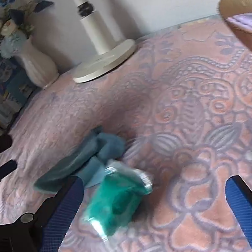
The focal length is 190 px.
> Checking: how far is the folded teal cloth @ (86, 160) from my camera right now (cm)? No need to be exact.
20 cm
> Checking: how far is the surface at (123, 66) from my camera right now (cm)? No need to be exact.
34 cm
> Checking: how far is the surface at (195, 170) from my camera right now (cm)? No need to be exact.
15 cm
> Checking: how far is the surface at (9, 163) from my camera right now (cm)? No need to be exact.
28 cm
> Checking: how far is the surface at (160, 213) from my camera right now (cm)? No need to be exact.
14 cm
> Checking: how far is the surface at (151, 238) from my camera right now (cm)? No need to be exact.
13 cm
